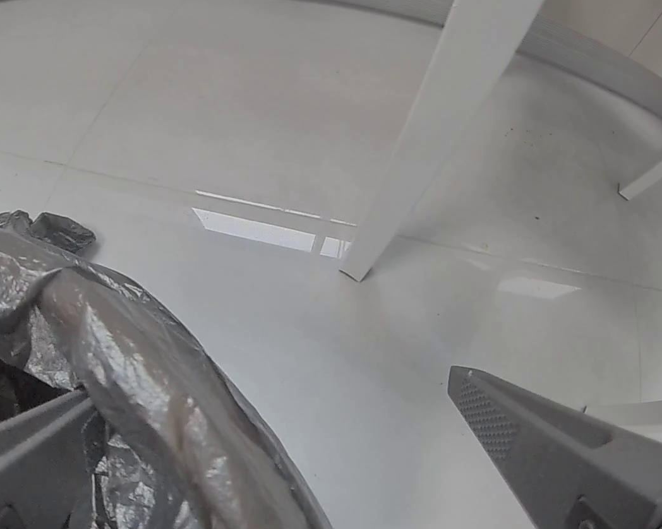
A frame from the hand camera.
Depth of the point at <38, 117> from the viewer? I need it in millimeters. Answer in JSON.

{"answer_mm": 342}

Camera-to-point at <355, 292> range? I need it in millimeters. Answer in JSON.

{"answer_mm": 336}

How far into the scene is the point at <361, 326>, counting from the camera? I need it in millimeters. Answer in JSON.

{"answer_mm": 326}

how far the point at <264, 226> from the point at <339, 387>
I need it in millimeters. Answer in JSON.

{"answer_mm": 180}

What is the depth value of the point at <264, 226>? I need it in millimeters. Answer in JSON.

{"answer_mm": 344}

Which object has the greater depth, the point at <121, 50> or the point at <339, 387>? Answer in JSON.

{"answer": "point at <121, 50>"}

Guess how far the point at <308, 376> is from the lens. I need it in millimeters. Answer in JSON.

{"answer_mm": 304}

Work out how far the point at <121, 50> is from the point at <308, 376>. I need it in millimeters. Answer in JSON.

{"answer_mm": 566}

